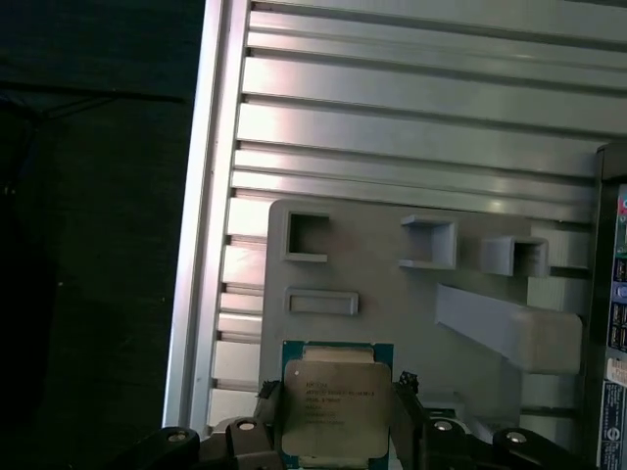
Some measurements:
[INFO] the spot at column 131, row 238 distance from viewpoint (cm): 114.0
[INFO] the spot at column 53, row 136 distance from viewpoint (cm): 114.5
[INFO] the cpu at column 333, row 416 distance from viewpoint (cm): 15.3
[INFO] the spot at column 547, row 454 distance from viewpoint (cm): 10.0
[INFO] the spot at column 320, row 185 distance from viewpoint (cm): 32.5
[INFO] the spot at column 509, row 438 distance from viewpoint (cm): 11.0
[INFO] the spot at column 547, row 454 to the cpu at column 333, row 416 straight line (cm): 7.6
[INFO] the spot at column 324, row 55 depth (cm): 32.7
